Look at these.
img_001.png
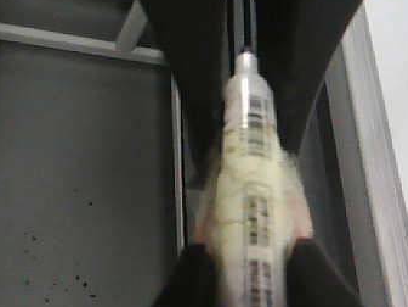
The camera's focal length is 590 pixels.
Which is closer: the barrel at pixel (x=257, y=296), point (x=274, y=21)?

barrel at pixel (x=257, y=296)

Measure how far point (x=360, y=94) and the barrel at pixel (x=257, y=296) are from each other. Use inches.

10.9

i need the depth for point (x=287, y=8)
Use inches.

5.3

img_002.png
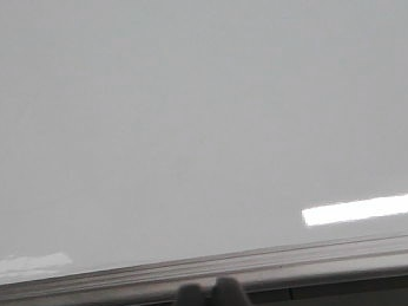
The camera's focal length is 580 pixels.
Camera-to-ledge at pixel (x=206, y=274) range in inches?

12.1

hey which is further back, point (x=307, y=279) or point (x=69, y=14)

point (x=69, y=14)

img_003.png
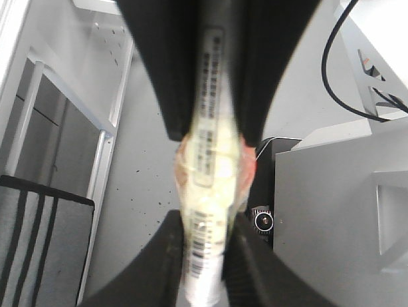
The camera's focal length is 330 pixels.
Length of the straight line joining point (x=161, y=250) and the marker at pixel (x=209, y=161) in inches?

1.1

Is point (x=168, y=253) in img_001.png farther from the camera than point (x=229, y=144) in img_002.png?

Yes

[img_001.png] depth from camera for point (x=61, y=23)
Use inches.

48.1

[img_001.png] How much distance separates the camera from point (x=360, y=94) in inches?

14.0

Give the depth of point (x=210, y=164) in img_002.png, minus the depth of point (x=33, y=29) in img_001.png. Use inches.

-33.4

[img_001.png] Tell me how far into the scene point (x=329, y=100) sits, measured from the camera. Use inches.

15.6

